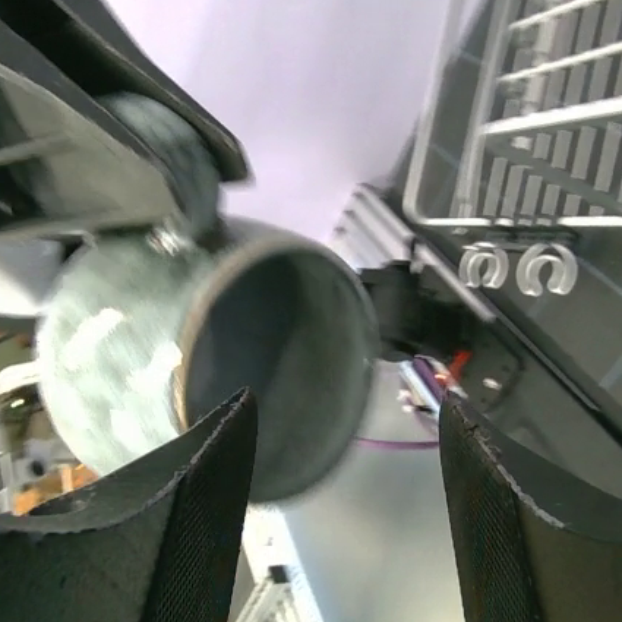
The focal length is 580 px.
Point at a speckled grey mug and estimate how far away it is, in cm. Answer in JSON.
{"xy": [152, 334], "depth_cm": 14.4}
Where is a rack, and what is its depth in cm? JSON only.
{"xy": [565, 111], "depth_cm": 26.5}
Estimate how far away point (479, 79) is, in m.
0.669
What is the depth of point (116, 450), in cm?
15.6
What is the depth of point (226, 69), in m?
0.673
